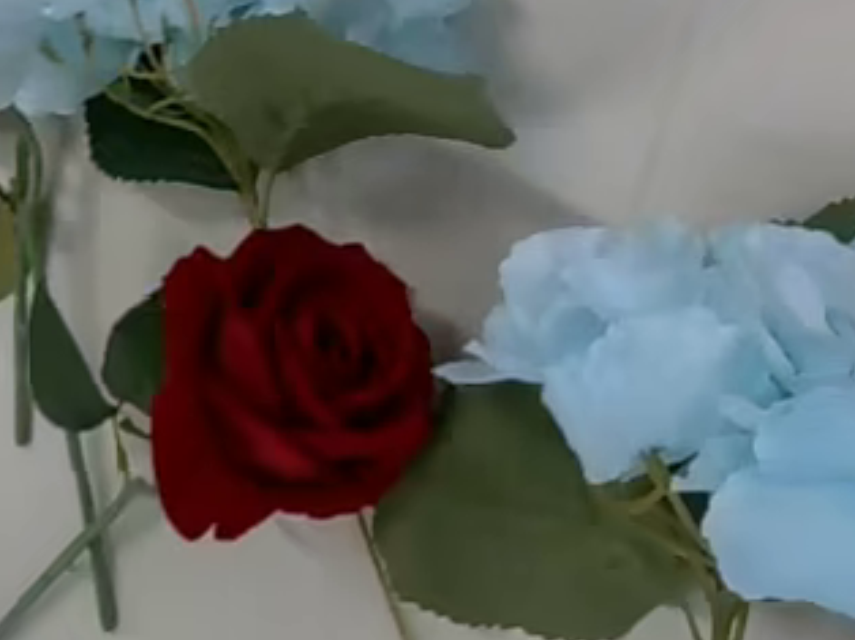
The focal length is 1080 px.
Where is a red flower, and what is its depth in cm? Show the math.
Pixel: (298, 371)
Endpoints: (265, 233), (308, 513)
Size in pixels = sqrt((308 - 265)^2 + (513 - 233)^2) = 283 px
Physical size: about 8.0 cm
Depth = focal length * physical size / size in pixels = 1080 * 8.0 / 283 = 30.5 cm
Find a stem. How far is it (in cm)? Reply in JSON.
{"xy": [396, 614], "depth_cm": 35.4}
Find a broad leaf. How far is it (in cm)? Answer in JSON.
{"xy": [284, 93], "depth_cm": 27.8}
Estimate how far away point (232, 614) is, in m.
0.393
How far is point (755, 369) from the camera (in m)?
0.204
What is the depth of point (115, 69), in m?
0.351
